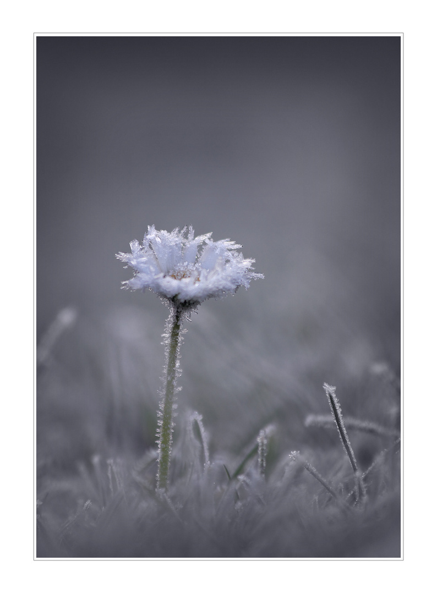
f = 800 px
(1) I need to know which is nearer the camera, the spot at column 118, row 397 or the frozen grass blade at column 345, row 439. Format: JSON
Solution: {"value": "frozen grass blade at column 345, row 439"}
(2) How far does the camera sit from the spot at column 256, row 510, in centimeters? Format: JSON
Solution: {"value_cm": 10.9}
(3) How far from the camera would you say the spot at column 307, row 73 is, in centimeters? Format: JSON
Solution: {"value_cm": 16.9}
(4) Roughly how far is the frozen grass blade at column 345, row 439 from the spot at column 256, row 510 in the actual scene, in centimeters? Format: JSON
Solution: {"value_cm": 1.6}
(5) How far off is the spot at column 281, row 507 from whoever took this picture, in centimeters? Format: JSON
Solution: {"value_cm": 10.8}
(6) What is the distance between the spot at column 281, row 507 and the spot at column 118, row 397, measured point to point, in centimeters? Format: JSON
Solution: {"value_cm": 5.3}
